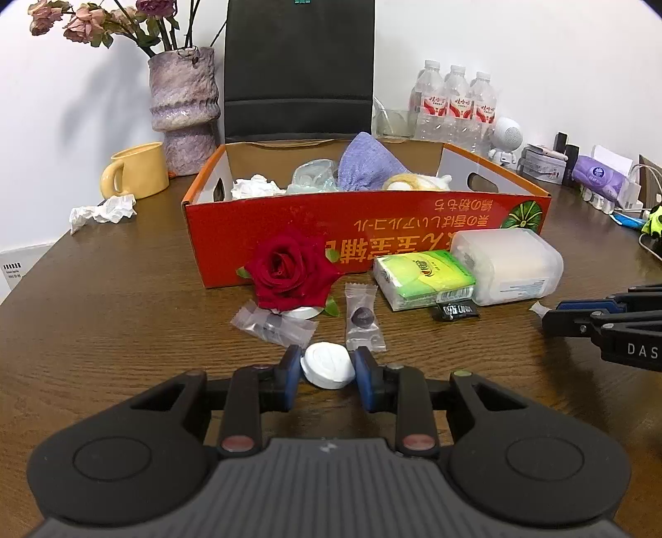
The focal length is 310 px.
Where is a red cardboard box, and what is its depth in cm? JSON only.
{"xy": [290, 219], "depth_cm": 20.7}
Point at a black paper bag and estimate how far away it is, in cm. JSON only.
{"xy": [298, 70], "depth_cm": 43.0}
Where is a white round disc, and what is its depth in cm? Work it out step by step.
Location: (328, 362)
Endpoints: (319, 342), (335, 390)
Span in pixels = √((335 − 319)² + (390 − 342)²) = 51 px
Physical span ≈ 2.8 cm
Distance from the camera = focal length × physical span ÷ span in pixels = 310 × 2.8 ÷ 51 = 17.0 cm
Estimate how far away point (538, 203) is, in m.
0.242
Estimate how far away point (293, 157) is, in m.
0.397
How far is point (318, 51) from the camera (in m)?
0.413
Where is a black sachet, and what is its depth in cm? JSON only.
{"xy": [455, 309], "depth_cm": 20.3}
